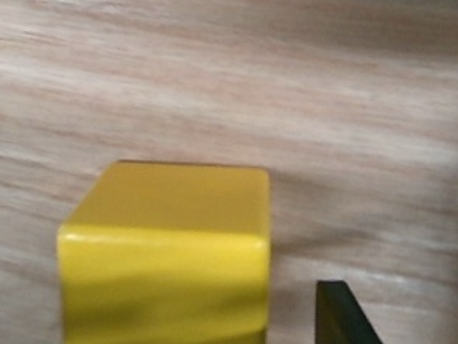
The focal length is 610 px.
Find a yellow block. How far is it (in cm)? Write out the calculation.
Location: (164, 246)
Opposite edges: (60, 285), (267, 294)
Size in pixels = √((267 − 60)² + (294 − 285)²) = 207 px
True size ≈ 4.8 cm
Depth = focal length × true size / size in pixels = 610 × 4.8 / 207 = 14.1 cm
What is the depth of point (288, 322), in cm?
19.1
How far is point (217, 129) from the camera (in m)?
0.18
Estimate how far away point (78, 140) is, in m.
0.18
